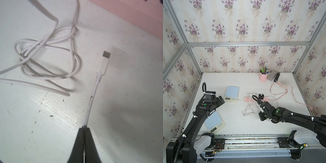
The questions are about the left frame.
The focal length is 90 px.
Input: the depth at the spot at pixel (96,68)?
Output: 14.0 centimeters
Input: Need the closer of the spot at pixel (98,12) and the spot at pixel (132,7) to the camera.
Output: The spot at pixel (132,7)
Input: How far apart are the spot at pixel (132,7) and the spot at pixel (87,63) in real space, point to point?
Output: 8.5 centimeters
Input: What is the depth value of the spot at pixel (25,124)?
Output: 15.8 centimeters
Input: Tell me how far it is between the spot at pixel (19,39) and the spot at pixel (98,12).
Output: 14.2 centimeters
